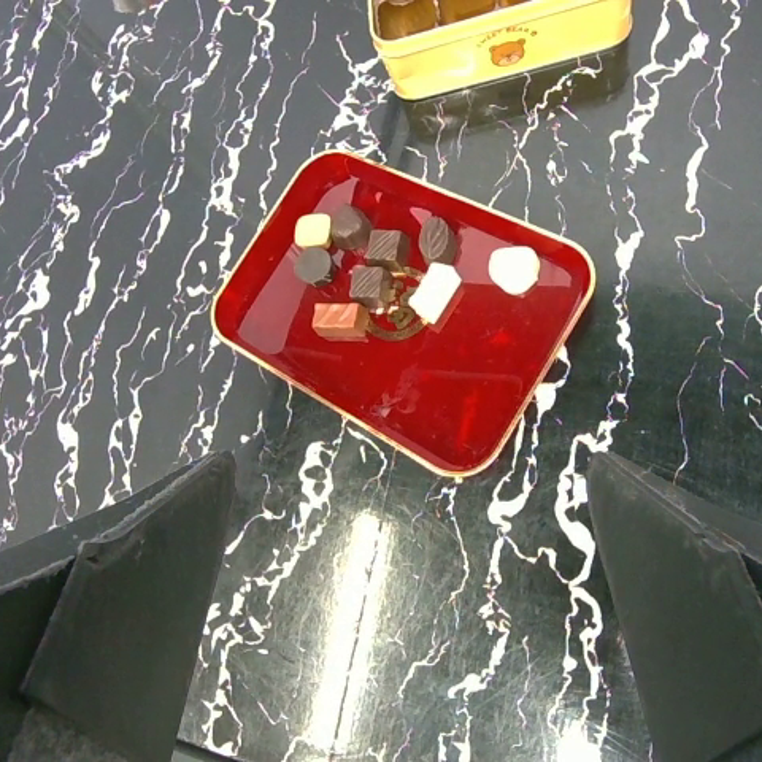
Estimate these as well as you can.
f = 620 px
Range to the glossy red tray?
40.6 centimeters
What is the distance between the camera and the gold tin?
42.7 centimeters
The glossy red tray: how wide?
16.7 centimeters
